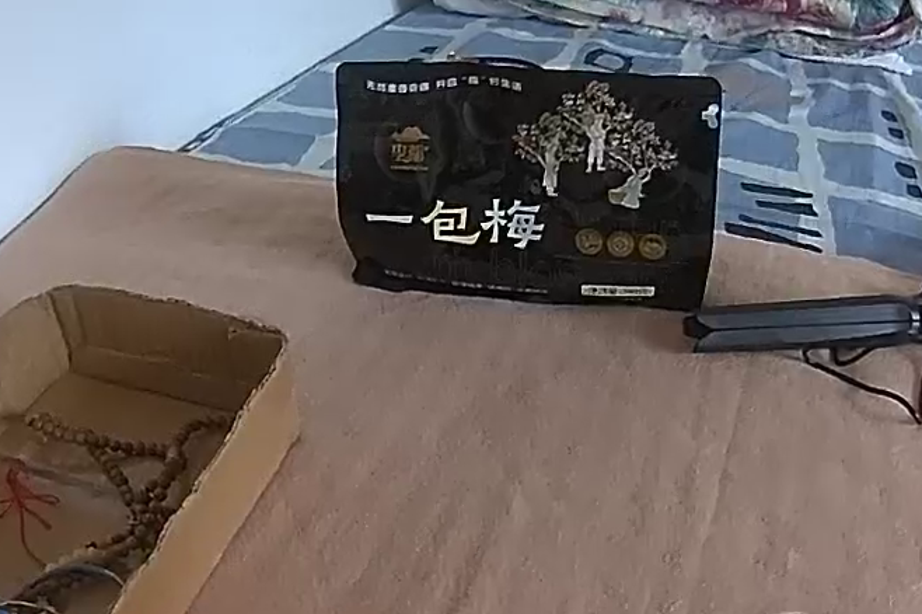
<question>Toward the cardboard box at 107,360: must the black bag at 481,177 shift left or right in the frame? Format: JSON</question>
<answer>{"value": "left"}</answer>
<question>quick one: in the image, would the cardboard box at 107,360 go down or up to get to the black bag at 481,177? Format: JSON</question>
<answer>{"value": "up"}</answer>
